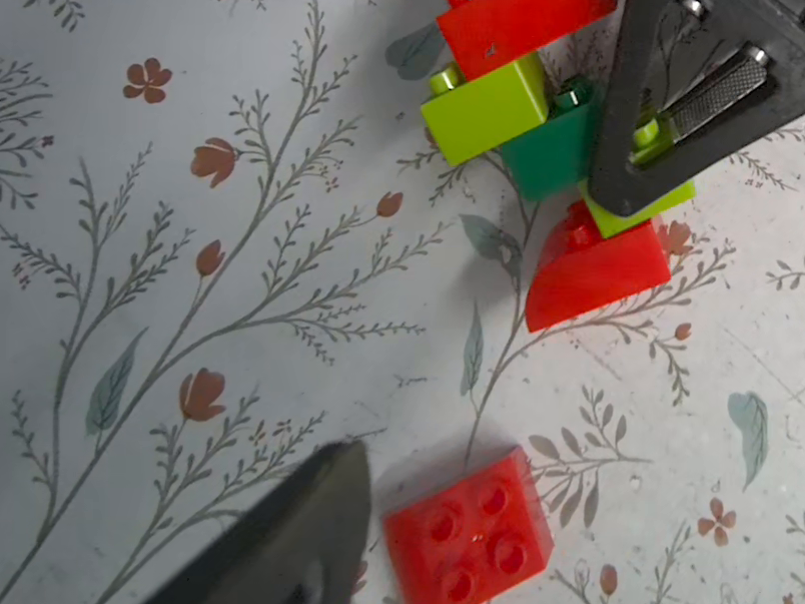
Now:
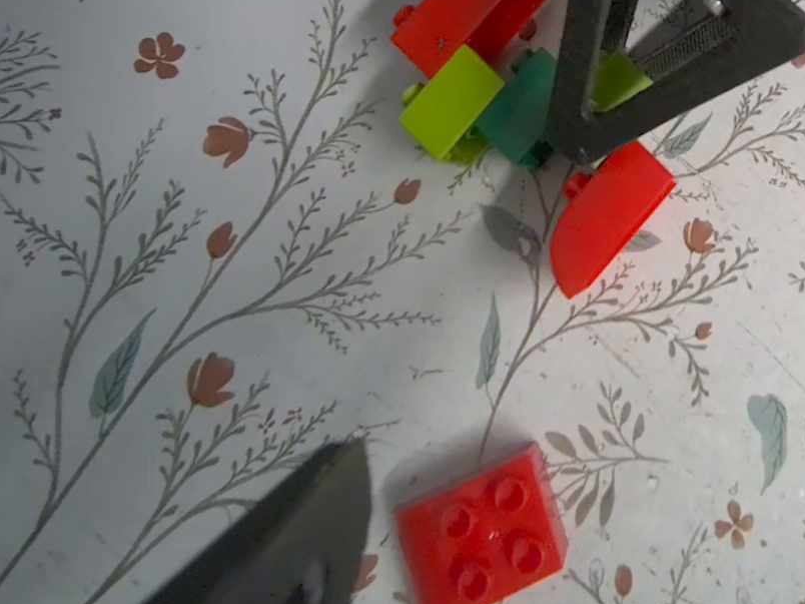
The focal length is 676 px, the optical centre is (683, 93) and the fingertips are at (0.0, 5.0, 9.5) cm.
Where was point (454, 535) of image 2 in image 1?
[438, 539]
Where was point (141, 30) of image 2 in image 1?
[129, 57]
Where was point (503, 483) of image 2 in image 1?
[485, 487]
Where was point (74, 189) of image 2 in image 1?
[68, 213]
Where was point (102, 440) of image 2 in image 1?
[98, 456]
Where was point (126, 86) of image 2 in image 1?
[116, 112]
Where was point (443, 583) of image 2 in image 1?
[428, 586]
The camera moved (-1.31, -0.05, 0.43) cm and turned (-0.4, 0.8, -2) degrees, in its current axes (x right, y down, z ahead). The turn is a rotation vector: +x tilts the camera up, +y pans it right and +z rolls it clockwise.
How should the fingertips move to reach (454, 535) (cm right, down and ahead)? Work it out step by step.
Same point in image 1: (438, 539)
Lens distortion: small
Corrected for the turn = (438, 539) rotated by (0.4, -0.8, 2) degrees = (413, 526)
Disparity in x = 413 - 454 = -41 px
Pixels from centre = 413 - 683 = -270 px
Depth = (focal length * move right - pixels from centre * move ahead) / disparity = (676 * (-1.31) - (-270) * 0.43) / (-41) = (-885.56 - (-116.1)) / (-41) = -769.46 / (-41) = 18.8 cm
Right of the camera: about -6.4 cm
Down from the camera: about 11.5 cm
Offset = (right, down, depth) - fingertips = (-6.4, 11.5, 18.8) - (0.0, 5.0, 9.5) = (-6.4, 6.5, 9.3) cm
Between the fingers? no
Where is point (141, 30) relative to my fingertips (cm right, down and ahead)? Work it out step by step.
Same point in image 1: (129, 57)
Lens distortion: small
Corrected for the turn = (129, 57) rotated by (0.4, -0.8, 2) degrees = (114, 32)
Disparity in x = 114 - 141 = -27 px
Pixels from centre = 114 - 683 = -569 px
Depth = (focal length * move right - pixels from centre * move ahead) / disparity = (676 * (-1.31) - (-569) * 0.43) / (-27) = (-885.56 - (-244.67)) / (-27) = -640.89 / (-27) = 23.7 cm
Right of the camera = (x - centre x) * depth / focal length = (141 - 683) * 23.7 / 676 = -19.0 cm
Down from the camera = (y - centre y) * depth / focal length = (30 - 93) * 23.7 / 676 = -2.2 cm
Offset = (right, down, depth) - fingertips = (-19.0, -2.2, 23.7) - (0.0, 5.0, 9.5) = (-19.0, -7.2, 14.2) cm
Between the fingers? no
